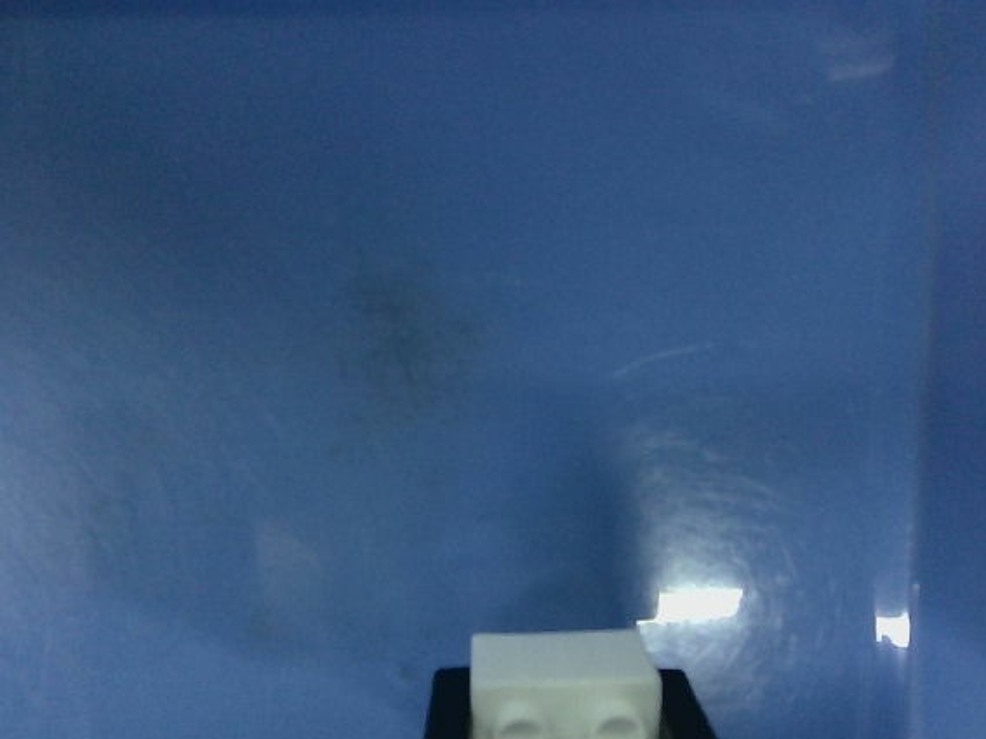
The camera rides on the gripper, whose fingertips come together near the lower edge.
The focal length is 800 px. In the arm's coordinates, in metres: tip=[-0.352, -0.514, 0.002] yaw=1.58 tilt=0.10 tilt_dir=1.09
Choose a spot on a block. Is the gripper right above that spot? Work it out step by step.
Block: pixel (564, 703)
Where the gripper would land: (567, 709)
Error right in the picture ≈ -0.005 m
Error up in the picture ≈ 0.013 m
Picture right, in the arm's axes = (cos(yaw), sin(yaw)) = (cos(1.58), sin(1.58)) = (-0.009, 1.000)
Picture up, in the arm's axes = (-sin(yaw), cos(yaw)) = (-1.000, -0.009)
Move = error right · picture right + error up · picture up = -0.005 · (-0.009, 1.000) + 0.013 · (-1.000, -0.009) = (-0.013, -0.005) m
New position = tip + move = (-0.352, -0.514) + (-0.013, -0.005) = (-0.365, -0.519) m
Length of the move = √((-0.013)² + (-0.005)²) = 0.014 m
Lined up (within 0.02 m)? 0.014 < 0.02, so yes
